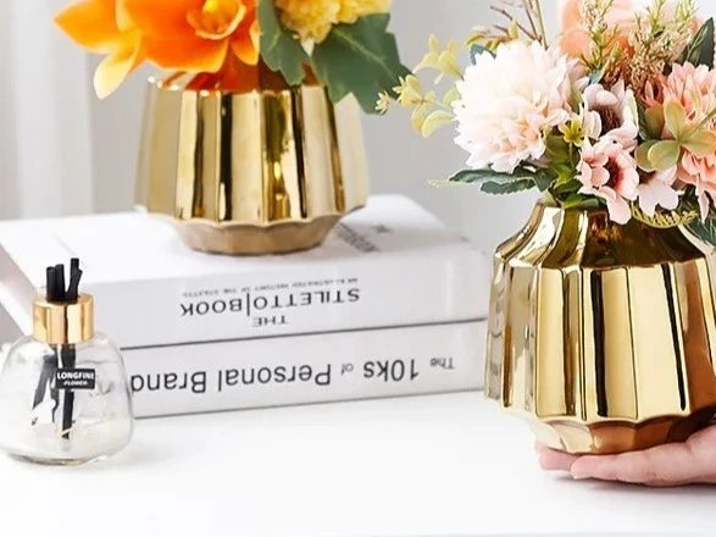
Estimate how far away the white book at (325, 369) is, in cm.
190.2
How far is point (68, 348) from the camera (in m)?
1.793
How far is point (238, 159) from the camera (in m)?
1.925
